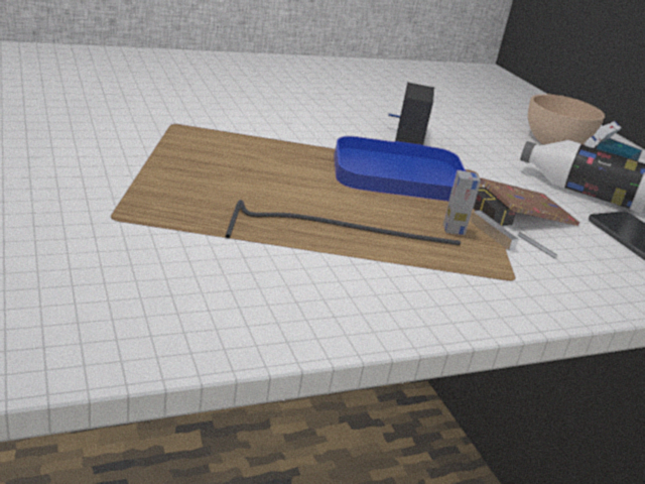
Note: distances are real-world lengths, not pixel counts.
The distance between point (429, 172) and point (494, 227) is 17 centimetres.
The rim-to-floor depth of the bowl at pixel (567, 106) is 6 centimetres.
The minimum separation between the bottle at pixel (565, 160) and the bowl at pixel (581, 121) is 9 centimetres.
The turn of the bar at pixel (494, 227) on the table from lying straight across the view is 61 degrees.
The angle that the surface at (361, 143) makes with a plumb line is 2 degrees.
